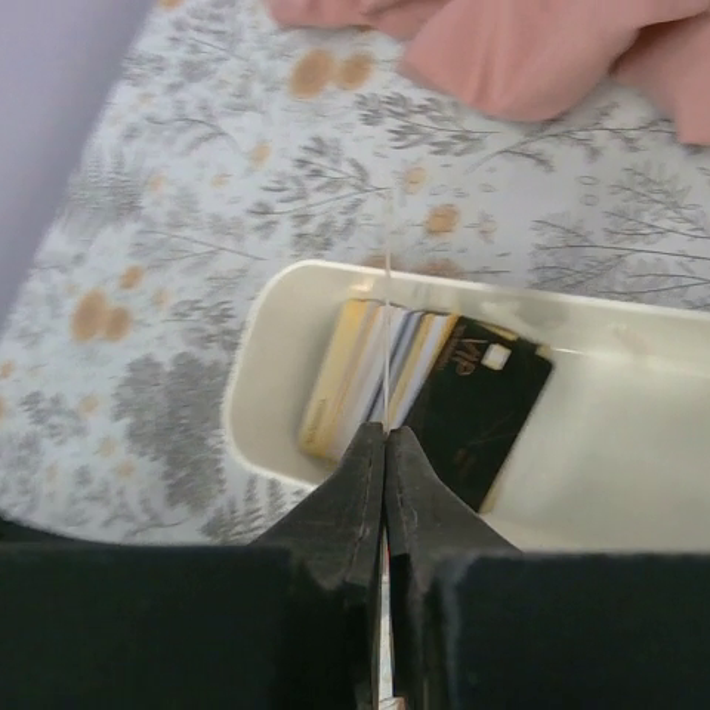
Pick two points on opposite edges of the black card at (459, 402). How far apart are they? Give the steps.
Physical size ≈ 5.2 cm
Edges: (423, 384), (519, 434)
Size in pixels = √((519 − 423)² + (434 − 384)²) = 108 px
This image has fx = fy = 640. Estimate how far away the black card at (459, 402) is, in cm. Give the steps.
Depth = focal length × physical size ÷ size in pixels = 640 × 5.2 ÷ 108 = 30.8 cm
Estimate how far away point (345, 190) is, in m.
0.41
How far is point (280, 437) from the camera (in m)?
0.33
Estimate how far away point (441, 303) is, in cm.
29.8
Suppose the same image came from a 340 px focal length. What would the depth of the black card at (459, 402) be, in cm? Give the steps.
Depth = focal length × physical size ÷ size in pixels = 340 × 5.2 ÷ 108 = 16.4 cm
